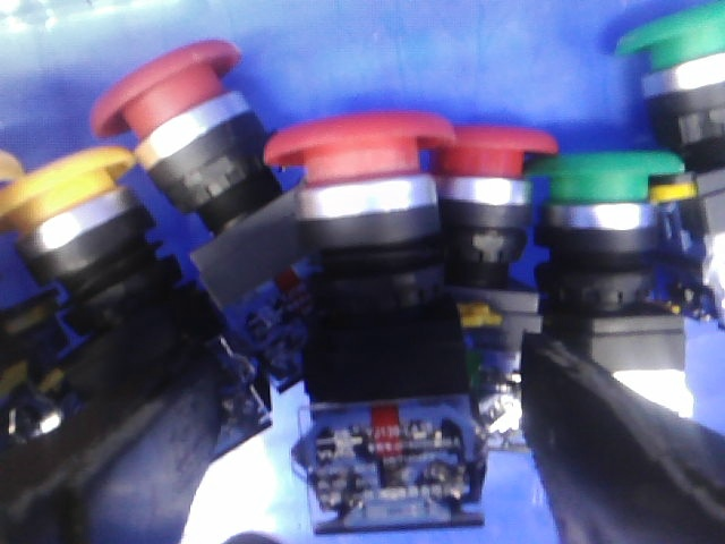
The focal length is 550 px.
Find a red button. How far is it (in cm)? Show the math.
Pixel: (179, 79)
Edges: (93, 130), (237, 48)
Size in the image = sqrt((237 - 93)^2 + (130 - 48)^2) = 166 px
Physical size ≈ 3.7 cm
Distance = focal length * physical size / size in the image = 550 * 3.7 / 166 = 12.3 cm
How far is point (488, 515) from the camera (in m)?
0.165
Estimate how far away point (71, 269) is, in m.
0.122
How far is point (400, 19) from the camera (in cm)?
15.5
